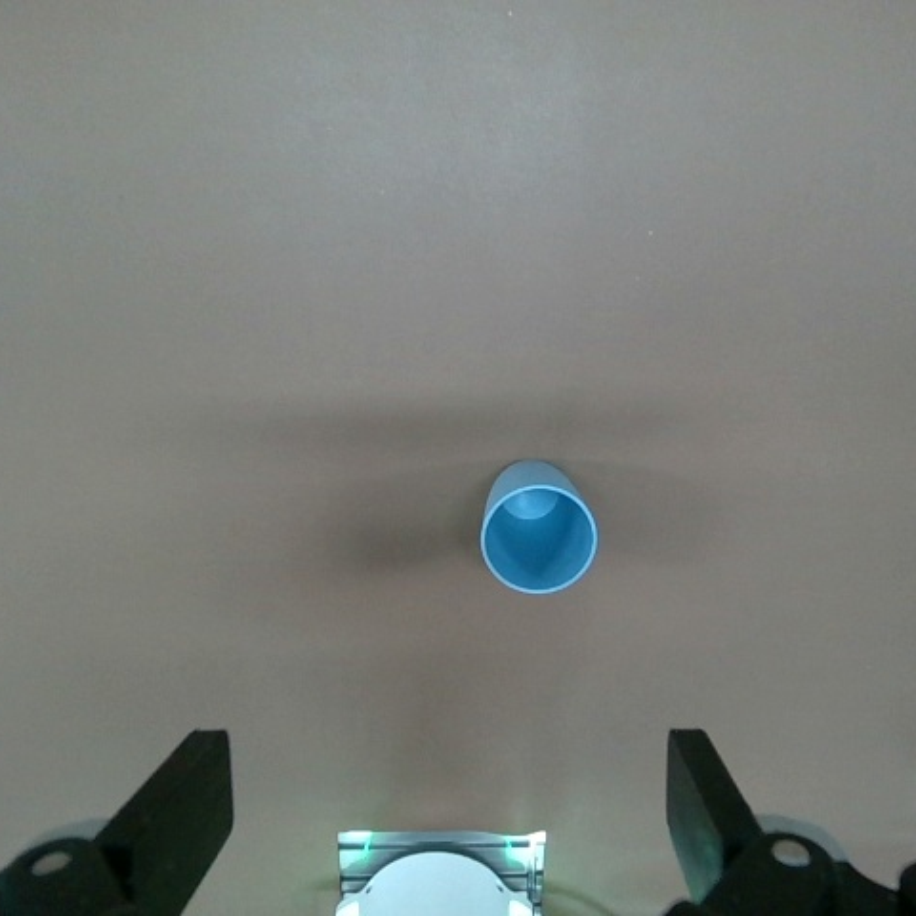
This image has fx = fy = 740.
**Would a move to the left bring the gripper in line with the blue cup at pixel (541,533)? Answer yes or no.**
No

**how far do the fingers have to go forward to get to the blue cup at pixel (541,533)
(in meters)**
About 0.416 m

